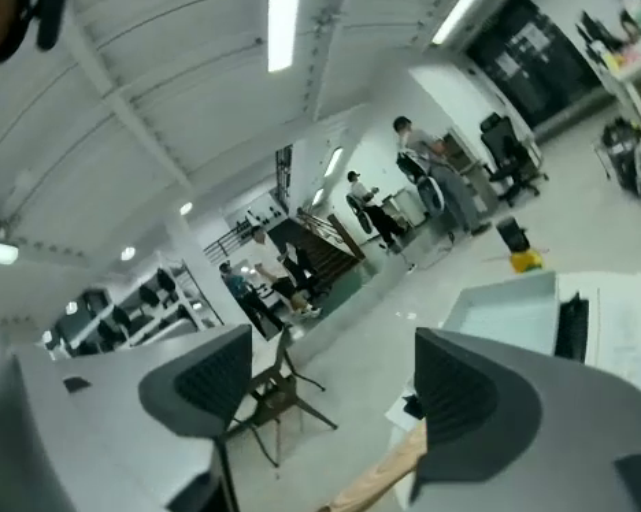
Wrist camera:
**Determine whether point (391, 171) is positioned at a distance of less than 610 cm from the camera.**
Yes

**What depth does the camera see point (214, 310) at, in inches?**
Its depth is about 90.4 in.

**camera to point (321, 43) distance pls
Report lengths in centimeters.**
Its depth is about 152.6 cm.

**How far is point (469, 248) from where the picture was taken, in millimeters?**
Roughly 2119 mm from the viewpoint.

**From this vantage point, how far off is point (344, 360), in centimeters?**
It's 193.7 cm away.

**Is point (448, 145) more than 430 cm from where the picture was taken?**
No

